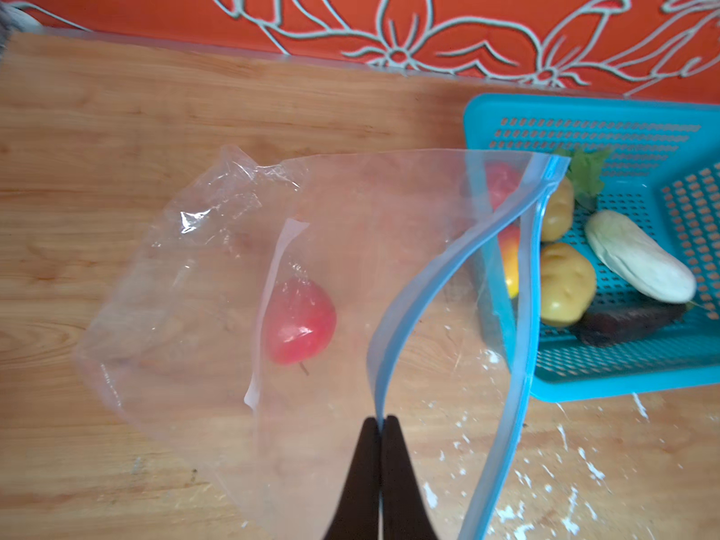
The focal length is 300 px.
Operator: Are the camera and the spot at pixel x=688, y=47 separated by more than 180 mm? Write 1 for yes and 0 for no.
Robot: 1
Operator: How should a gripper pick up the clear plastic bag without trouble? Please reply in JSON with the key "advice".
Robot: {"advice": "Pinch one edge of the opening gently and lift slowly, since the thin plastic is floppy and can slip or fold."}
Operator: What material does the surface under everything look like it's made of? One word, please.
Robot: Wood
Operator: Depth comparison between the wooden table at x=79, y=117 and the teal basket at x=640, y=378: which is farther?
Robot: I'd go with the wooden table.
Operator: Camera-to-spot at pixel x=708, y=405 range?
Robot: It's roughly 332 mm from the lens.
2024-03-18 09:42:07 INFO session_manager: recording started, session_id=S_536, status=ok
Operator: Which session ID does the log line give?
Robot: S_536
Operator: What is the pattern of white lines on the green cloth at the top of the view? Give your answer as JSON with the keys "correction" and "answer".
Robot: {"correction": "The patterned area at the top is red-orange, not green.", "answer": "The white lines form flowers and leaves."}
